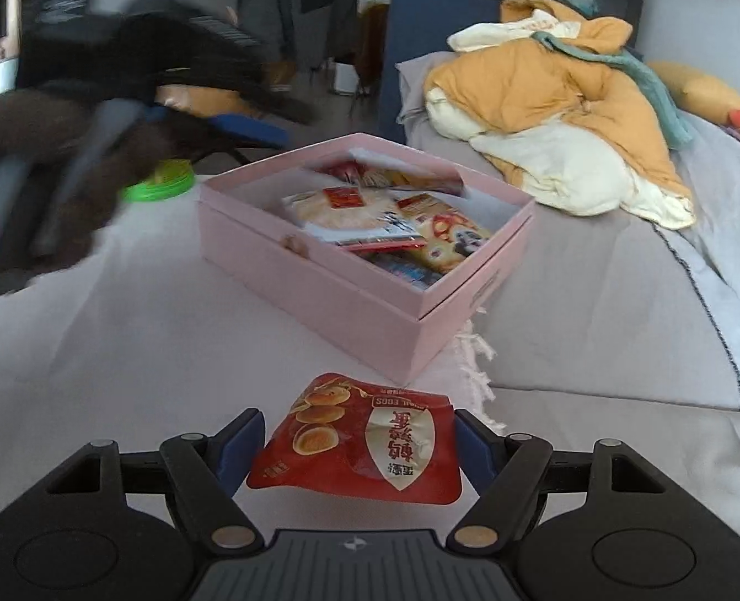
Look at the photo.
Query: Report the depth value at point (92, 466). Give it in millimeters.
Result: 68 millimeters
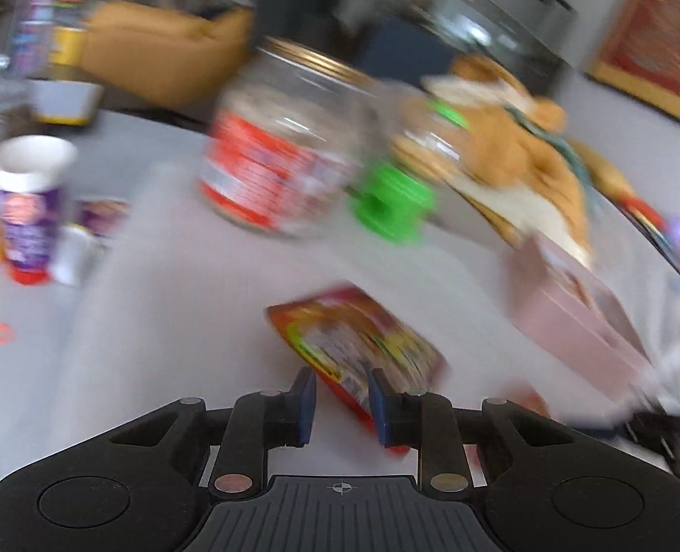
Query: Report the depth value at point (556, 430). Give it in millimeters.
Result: 72 millimeters
